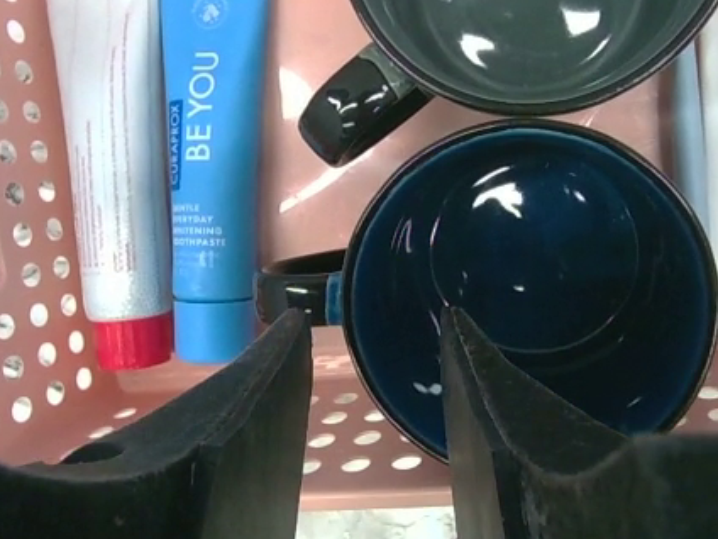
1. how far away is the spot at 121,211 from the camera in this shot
Depth: 24.5 cm.
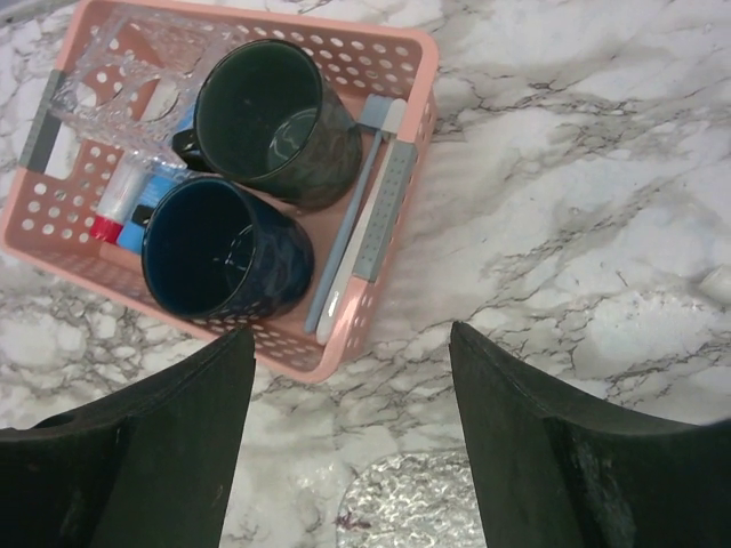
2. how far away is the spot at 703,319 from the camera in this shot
Depth: 26.5 cm.
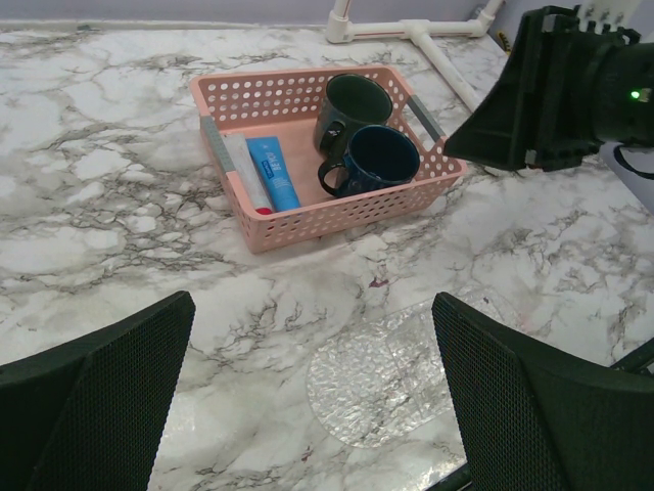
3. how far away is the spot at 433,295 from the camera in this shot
Depth: 49.4 cm.
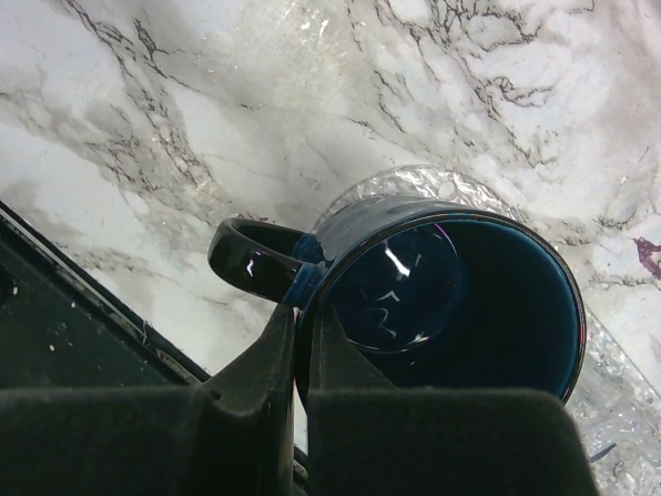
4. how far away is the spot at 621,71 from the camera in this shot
Depth: 19.7 cm.
